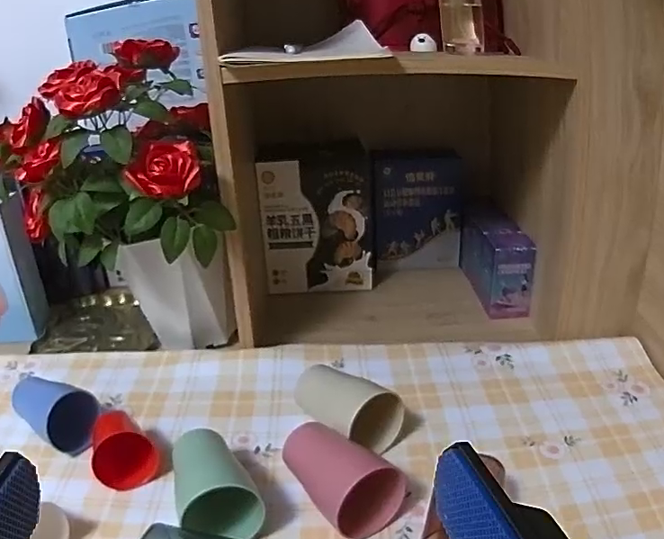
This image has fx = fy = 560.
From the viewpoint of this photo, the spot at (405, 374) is 658 millimeters away.
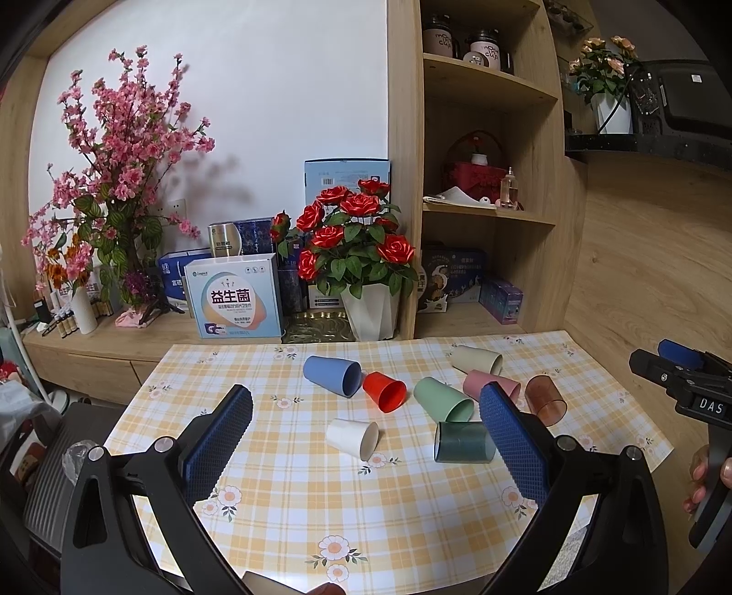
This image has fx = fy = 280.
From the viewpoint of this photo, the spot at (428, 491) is 342 millimeters away.
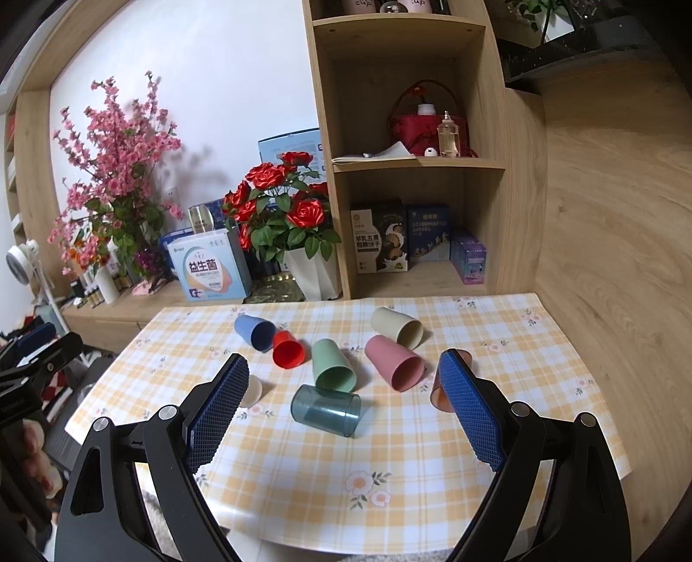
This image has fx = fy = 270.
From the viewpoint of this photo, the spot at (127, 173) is 743 millimeters away.
